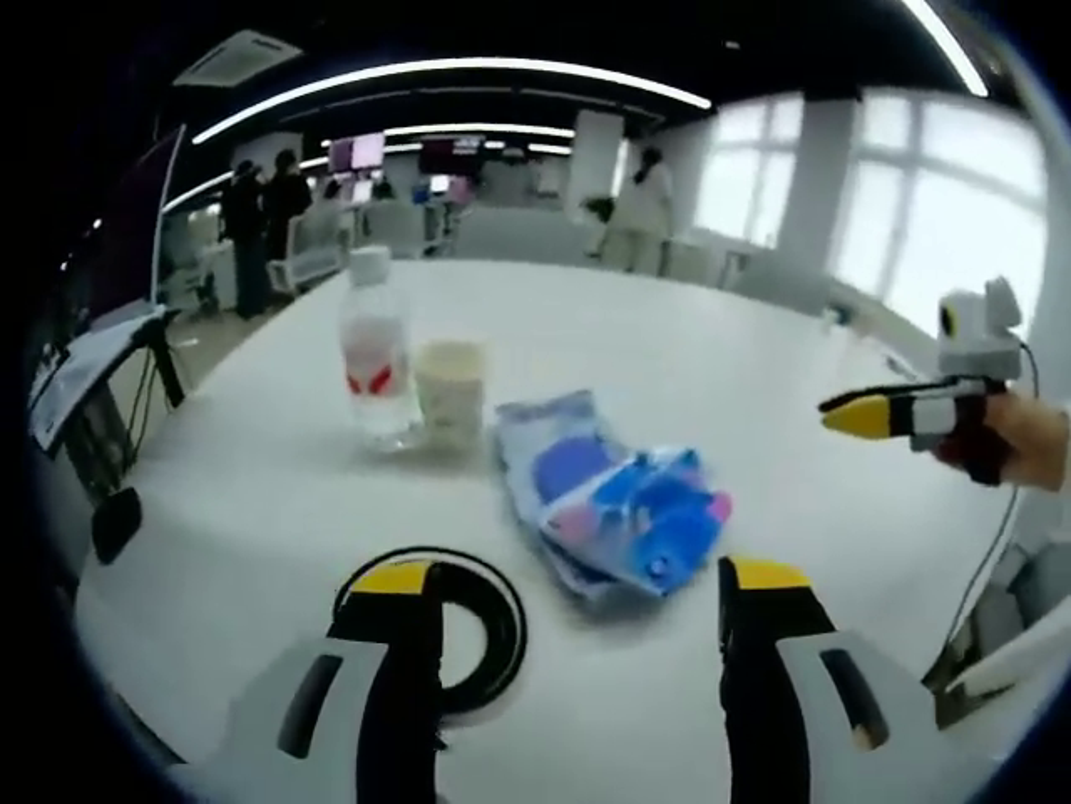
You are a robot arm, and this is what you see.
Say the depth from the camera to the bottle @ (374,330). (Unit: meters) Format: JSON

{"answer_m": 0.232}

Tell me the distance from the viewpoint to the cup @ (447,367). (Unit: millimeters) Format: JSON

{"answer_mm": 279}

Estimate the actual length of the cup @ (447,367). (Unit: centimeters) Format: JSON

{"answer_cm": 9.6}

